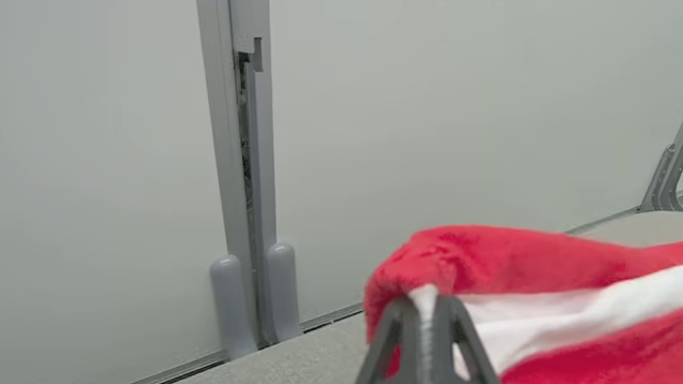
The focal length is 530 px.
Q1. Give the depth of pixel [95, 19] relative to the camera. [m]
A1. I'd estimate 0.49 m.

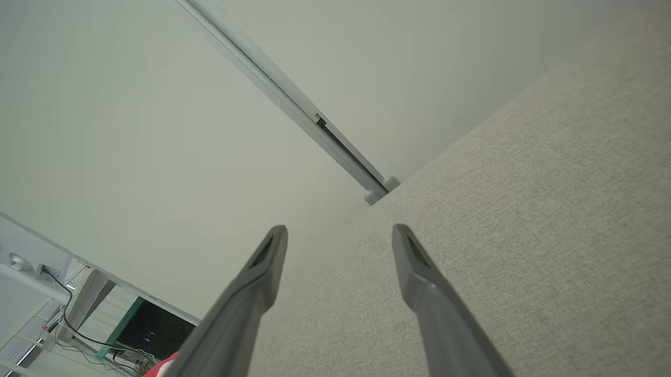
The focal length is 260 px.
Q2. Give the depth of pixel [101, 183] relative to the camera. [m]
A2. I'd estimate 0.77 m.

